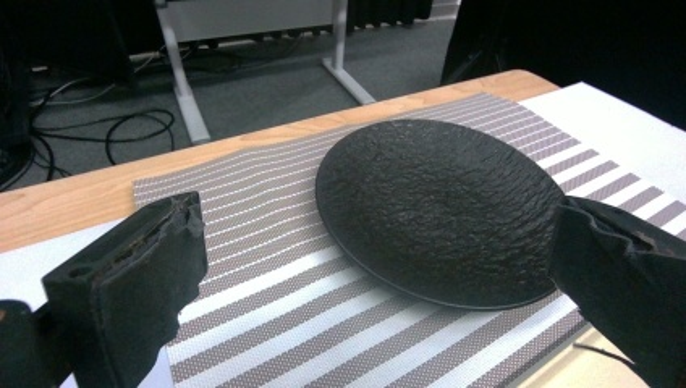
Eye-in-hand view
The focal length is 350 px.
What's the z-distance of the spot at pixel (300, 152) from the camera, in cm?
35 cm from the camera.
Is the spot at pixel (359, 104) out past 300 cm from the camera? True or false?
false
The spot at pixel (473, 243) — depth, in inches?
Roughly 11 in from the viewpoint.
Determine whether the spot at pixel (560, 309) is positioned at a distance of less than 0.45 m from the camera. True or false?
true
